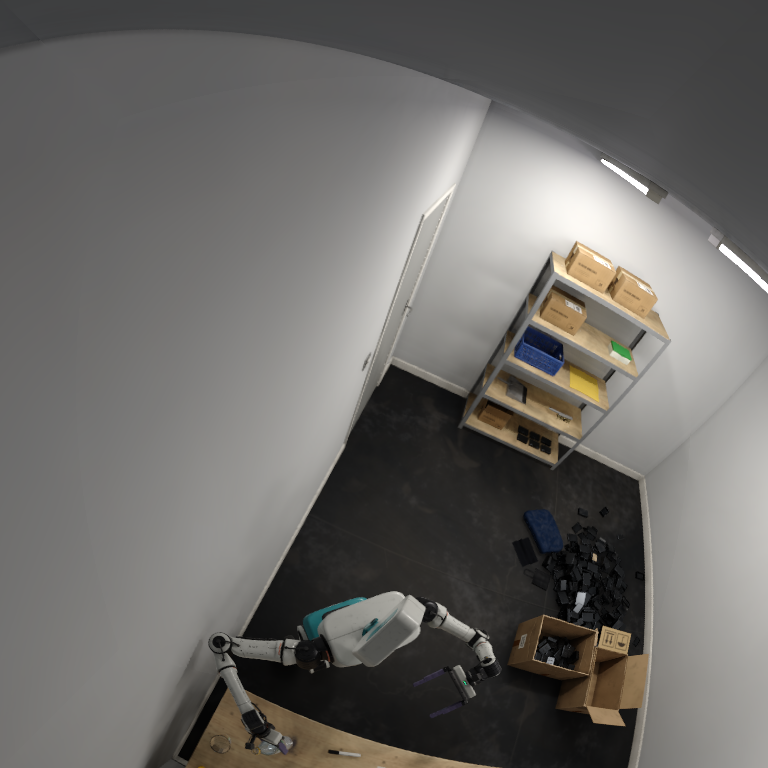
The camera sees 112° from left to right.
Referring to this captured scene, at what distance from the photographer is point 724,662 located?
1.551m

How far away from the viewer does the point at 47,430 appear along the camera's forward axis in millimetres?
265

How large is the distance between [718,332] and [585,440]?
1838 mm

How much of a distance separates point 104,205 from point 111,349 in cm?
14.7

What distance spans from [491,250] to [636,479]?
3.205 m

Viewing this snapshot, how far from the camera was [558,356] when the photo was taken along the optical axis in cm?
314.6

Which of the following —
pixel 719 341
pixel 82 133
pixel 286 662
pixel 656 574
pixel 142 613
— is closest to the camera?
pixel 82 133

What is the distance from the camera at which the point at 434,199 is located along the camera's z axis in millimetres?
1924

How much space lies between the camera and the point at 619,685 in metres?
1.936

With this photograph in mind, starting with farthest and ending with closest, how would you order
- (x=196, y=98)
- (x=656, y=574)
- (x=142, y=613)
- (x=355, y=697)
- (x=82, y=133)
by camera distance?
(x=656, y=574) → (x=355, y=697) → (x=142, y=613) → (x=196, y=98) → (x=82, y=133)

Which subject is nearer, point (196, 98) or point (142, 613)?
point (196, 98)

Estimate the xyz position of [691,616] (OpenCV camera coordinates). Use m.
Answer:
(2.574, 1.946, 2.149)

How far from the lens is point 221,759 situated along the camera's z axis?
926 millimetres

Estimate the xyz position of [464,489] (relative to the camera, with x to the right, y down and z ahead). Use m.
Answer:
(0.693, 0.909, 3.247)

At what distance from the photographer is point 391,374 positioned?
397.9 cm

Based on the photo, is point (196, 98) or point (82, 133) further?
point (196, 98)

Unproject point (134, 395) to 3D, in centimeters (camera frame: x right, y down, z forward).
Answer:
(-28.8, 1.3, 38.9)

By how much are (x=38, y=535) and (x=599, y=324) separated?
11.795 feet

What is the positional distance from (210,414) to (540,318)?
272.6 cm

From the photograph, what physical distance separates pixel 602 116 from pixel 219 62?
13.48 inches

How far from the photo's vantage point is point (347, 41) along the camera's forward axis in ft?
0.638

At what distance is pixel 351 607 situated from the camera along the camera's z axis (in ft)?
3.985

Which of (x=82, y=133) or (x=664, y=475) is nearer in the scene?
(x=82, y=133)
